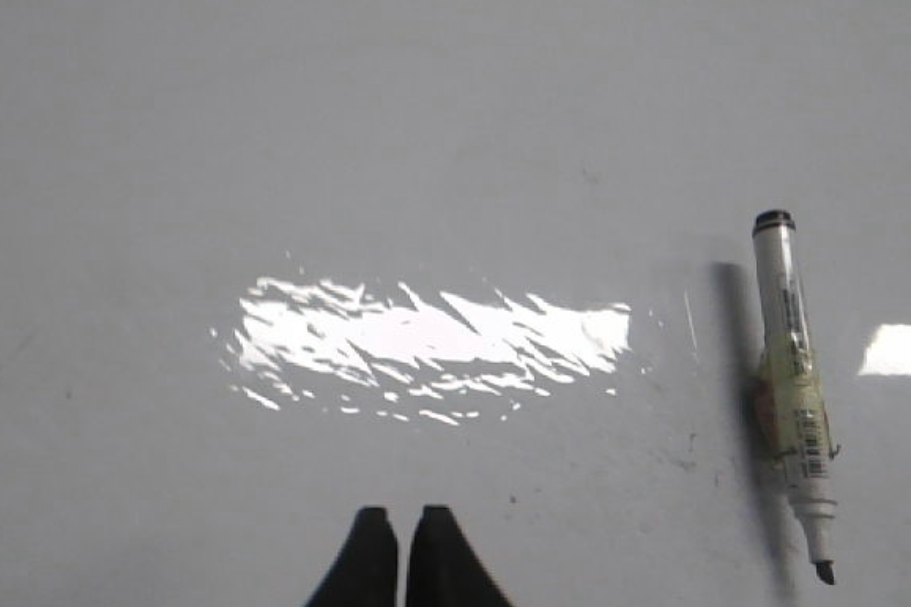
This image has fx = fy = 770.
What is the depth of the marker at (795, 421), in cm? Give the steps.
Physical size ≈ 13.6 cm
Endpoints: (757, 216), (825, 582)
Size in the image = √((825 − 757)² + (582 − 216)²) = 372 px
Depth = focal length × physical size / size in the image = 770 × 13.6 / 372 = 28.2 cm
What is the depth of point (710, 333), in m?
0.30
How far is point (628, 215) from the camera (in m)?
0.32
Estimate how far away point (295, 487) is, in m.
0.24
